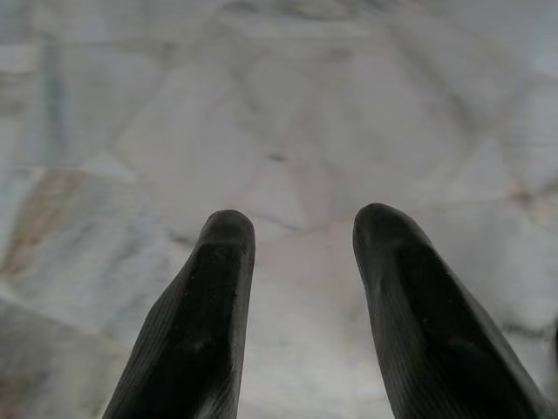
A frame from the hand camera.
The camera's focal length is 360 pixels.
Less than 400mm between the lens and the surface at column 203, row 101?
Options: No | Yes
No

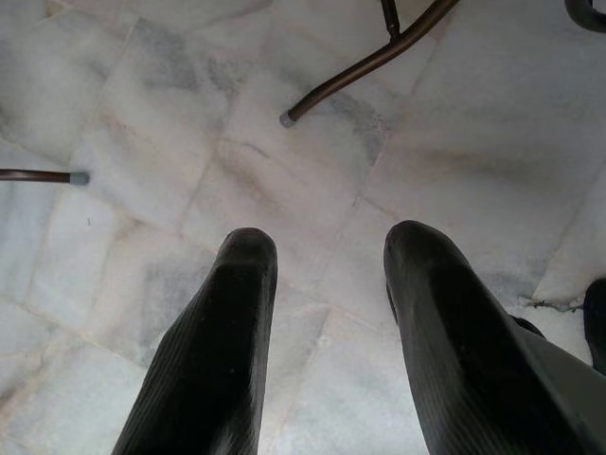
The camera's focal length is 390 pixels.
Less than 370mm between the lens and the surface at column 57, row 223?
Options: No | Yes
No

